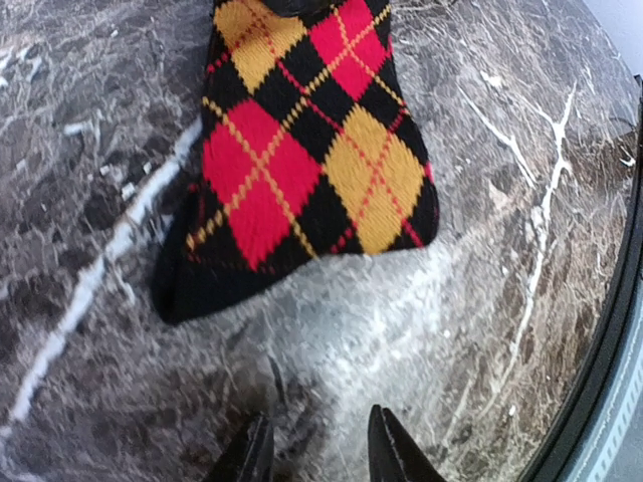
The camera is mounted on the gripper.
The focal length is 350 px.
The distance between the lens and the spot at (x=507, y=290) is 15 centimeters.
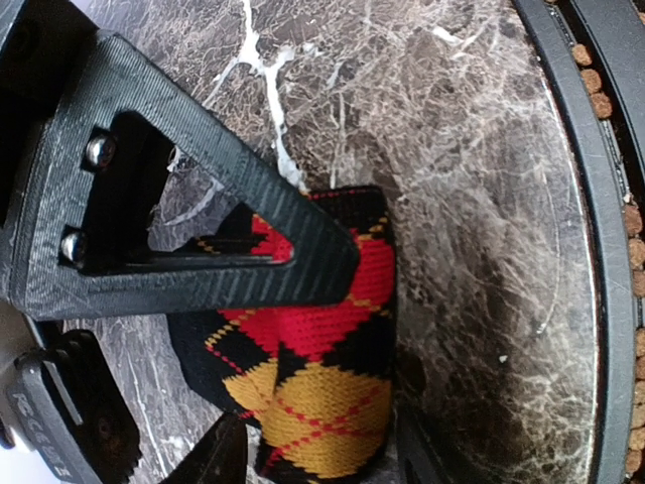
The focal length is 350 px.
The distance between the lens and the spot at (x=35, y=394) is 7 centimeters.
